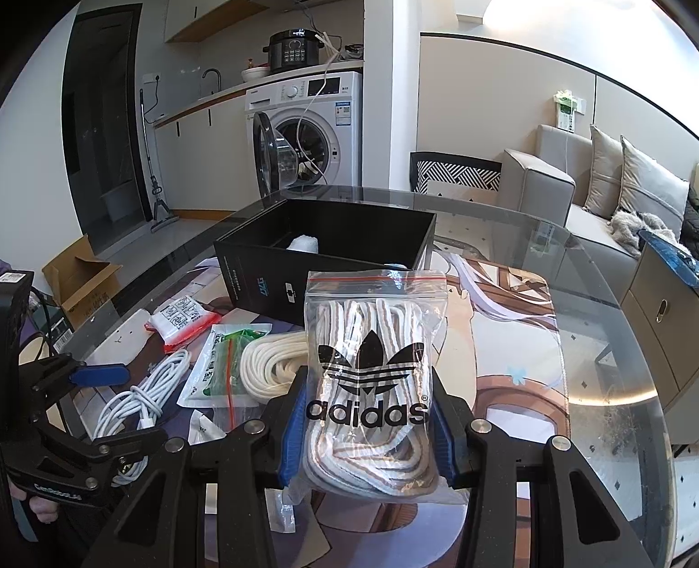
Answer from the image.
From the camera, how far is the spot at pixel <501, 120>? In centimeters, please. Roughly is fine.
118 centimeters

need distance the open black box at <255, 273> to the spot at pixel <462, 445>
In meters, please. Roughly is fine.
0.20 meters

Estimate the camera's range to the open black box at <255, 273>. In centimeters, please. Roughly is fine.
23 centimeters

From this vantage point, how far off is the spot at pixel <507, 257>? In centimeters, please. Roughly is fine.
35 centimeters

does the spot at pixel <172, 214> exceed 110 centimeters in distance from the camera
yes

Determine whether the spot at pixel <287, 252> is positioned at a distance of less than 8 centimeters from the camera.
no

